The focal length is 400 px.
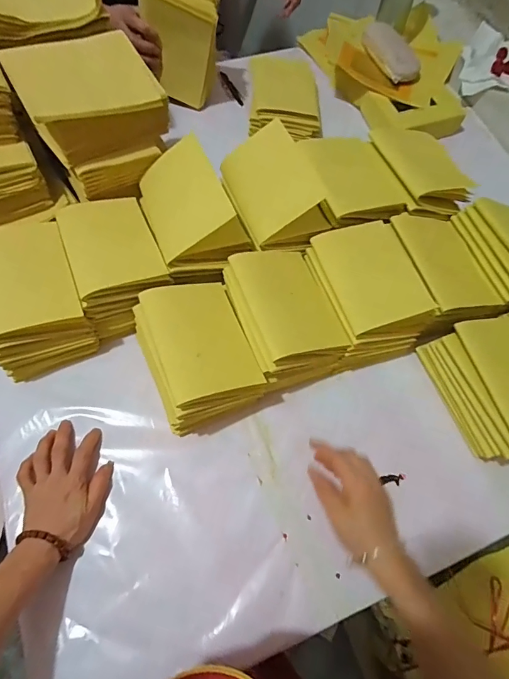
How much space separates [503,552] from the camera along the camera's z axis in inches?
29.54

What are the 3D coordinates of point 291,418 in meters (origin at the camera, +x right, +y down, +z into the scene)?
(0.051, 0.108, 0.544)

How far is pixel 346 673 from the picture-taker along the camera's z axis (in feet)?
3.785

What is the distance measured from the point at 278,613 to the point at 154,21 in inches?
35.55

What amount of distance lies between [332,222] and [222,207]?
0.551ft

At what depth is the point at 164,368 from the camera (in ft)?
1.505

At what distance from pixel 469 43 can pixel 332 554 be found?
1.017 m

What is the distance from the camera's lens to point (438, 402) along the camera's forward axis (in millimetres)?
561

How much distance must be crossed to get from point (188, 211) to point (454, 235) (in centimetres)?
40.9

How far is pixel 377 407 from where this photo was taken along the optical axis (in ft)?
1.985

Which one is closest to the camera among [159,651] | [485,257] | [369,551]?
[369,551]

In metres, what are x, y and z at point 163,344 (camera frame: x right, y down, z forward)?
(-0.108, 0.006, 0.470)

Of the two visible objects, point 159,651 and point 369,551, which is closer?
point 369,551

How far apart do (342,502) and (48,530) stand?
0.329 metres

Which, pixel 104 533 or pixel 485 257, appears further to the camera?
pixel 485 257

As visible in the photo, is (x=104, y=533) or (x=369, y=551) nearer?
(x=369, y=551)

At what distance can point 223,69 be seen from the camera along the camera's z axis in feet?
2.744

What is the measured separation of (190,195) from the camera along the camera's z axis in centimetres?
59.7

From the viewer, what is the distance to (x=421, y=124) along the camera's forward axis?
2.535 feet

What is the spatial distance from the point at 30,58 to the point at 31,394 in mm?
434

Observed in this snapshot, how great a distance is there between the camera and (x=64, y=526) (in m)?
0.451

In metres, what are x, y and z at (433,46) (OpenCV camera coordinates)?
(0.391, -0.640, 0.872)

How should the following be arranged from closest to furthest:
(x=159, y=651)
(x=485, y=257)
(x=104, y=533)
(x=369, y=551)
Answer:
1. (x=369, y=551)
2. (x=159, y=651)
3. (x=104, y=533)
4. (x=485, y=257)
